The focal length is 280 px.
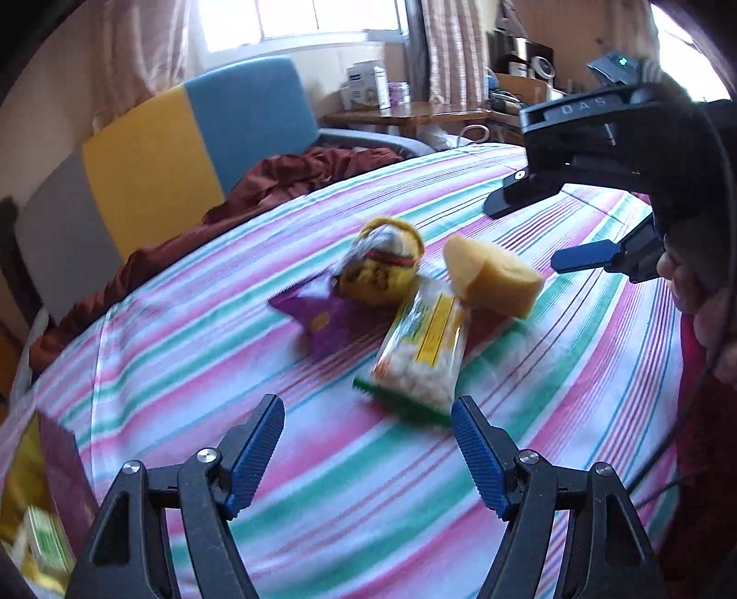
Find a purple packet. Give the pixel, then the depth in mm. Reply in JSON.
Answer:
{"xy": [317, 317], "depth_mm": 181}

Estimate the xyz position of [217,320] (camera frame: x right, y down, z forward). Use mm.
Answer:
(-134, -1, 229)

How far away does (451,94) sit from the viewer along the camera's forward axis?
1.139 m

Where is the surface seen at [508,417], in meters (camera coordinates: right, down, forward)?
(0.082, 0.055, 0.143)

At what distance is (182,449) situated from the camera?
0.485 feet

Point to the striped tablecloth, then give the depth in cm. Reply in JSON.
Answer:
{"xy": [192, 368], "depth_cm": 19.5}

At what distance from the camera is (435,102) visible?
3.775 feet

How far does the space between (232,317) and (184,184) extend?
2.301 ft

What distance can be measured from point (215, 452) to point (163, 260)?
0.363m

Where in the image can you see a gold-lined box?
(32, 507)

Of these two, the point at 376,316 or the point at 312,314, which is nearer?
the point at 312,314

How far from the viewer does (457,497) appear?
0.118 m

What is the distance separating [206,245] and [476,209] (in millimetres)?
357

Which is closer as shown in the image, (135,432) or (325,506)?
(325,506)

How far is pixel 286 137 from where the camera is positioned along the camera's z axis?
741 millimetres

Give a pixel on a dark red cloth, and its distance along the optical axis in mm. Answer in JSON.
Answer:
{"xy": [285, 179], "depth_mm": 509}

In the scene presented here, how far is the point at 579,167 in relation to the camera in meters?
0.087

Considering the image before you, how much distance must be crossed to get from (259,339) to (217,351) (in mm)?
38

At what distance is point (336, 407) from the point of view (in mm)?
164

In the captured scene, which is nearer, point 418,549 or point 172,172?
point 418,549

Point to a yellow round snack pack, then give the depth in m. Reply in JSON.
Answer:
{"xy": [384, 272], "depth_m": 0.184}

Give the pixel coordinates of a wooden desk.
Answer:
(414,111)

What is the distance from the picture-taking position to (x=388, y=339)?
170 millimetres
